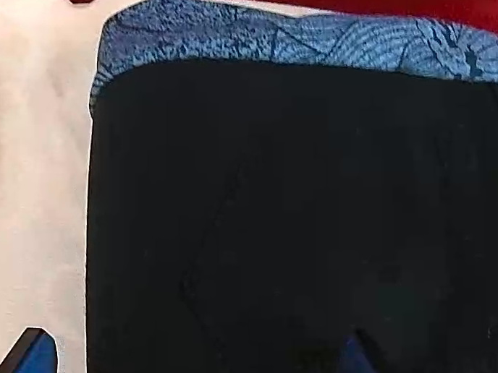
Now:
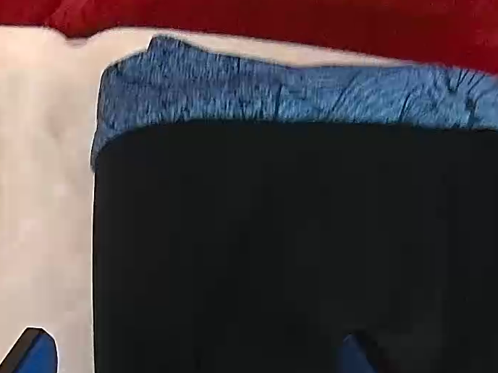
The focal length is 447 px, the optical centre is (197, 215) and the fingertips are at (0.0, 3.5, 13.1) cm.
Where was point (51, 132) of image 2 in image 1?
[52, 87]
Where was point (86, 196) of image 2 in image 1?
[84, 144]
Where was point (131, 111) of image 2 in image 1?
[128, 53]
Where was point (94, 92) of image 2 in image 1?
[95, 43]
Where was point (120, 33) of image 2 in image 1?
out of view
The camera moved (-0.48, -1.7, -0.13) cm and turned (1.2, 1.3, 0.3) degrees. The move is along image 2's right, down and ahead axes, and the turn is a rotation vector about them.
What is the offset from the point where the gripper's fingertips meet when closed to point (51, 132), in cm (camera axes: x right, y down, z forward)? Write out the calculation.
Match in image 1: (52, 87)
Lens distortion: too large to triangulate
Depth: about 20.4 cm
Right of the camera: about -7.0 cm
Down from the camera: about -4.0 cm
From the fingertips = (right, down, depth) - fingertips = (-7.0, -4.0, 20.4) - (0.0, 3.5, 13.1) = (-7.0, -7.5, 7.3) cm
Would the fingertips close on that exact spot? no
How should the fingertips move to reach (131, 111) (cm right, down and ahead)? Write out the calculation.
Match in image 1: (128, 53)
Lens distortion: too large to triangulate
Depth: about 14.5 cm
Right of the camera = (x - centre x) * depth / focal length = (131 - 197) * 14.5 / 447 = -2.1 cm
Down from the camera = (y - centre y) * depth / focal length = (111 - 215) * 14.5 / 447 = -3.4 cm
From the fingertips = (right, down, depth) - fingertips = (-2.1, -3.4, 14.5) - (0.0, 3.5, 13.1) = (-2.1, -6.9, 1.4) cm
Would the fingertips close on that exact spot? no
